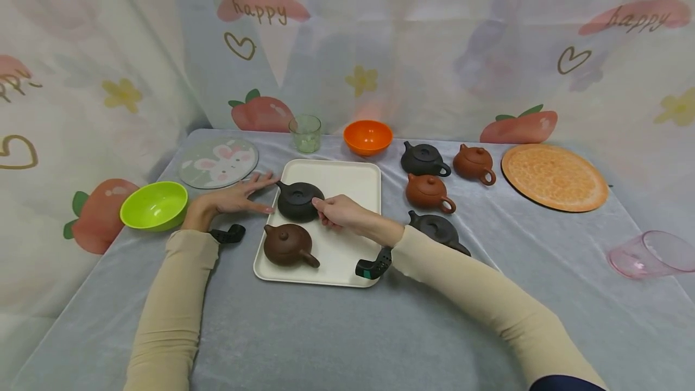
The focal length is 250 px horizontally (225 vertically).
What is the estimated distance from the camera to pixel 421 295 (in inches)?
16.11

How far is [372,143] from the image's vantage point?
1.953 ft

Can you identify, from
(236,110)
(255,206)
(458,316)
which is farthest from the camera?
(236,110)

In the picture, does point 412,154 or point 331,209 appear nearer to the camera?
point 331,209

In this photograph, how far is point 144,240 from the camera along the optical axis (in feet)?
1.526

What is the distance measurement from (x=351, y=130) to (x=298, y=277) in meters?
0.372

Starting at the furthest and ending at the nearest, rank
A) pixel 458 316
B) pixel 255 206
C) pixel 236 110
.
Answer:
pixel 236 110 > pixel 255 206 > pixel 458 316

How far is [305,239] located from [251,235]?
113mm

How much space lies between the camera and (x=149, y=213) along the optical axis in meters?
0.488

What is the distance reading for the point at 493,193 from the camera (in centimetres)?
53.8

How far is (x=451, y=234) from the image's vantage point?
1.422 ft

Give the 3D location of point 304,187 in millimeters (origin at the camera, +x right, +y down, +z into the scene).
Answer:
(-78, -15, 482)

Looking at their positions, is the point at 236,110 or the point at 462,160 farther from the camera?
the point at 236,110

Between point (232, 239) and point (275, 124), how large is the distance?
34.0 cm

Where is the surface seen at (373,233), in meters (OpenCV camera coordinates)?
(0.041, 0.064, 0.375)

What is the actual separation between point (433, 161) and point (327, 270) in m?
0.326

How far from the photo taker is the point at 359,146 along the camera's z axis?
0.585 meters

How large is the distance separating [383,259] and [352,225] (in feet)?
0.245

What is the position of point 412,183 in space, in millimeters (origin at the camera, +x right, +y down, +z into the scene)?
(132, -24, 502)

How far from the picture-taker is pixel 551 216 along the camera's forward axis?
19.91 inches

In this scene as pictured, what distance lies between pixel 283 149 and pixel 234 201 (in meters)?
0.214

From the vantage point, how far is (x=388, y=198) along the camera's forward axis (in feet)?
1.720

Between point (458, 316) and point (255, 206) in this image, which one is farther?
point (255, 206)
